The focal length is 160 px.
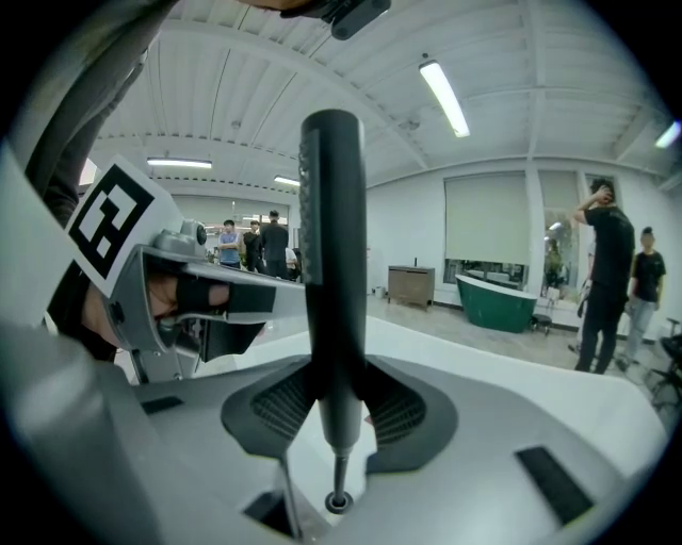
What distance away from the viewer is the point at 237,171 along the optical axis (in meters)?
2.880

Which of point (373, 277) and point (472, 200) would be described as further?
point (373, 277)

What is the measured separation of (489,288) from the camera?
5.564 feet

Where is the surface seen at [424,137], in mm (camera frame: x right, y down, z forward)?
(1267, -2153, 1919)

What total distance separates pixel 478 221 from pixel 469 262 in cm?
75.4

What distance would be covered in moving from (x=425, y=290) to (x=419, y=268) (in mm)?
380

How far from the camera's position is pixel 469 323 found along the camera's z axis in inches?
80.46

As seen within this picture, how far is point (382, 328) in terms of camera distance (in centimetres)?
82.5

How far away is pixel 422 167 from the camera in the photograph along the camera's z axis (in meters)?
2.537

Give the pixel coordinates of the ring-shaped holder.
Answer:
(338, 500)

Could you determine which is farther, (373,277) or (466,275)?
(373,277)

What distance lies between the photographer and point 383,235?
12.005ft

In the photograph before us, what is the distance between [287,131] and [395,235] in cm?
287.3

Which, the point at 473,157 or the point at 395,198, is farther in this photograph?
the point at 395,198

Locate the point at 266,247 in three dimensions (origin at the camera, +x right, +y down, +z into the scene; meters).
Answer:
(-1.347, -0.465, 2.619)

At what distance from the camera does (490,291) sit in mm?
1677

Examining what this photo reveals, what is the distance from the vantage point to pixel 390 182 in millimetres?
3341

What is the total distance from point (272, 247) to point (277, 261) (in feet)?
0.857
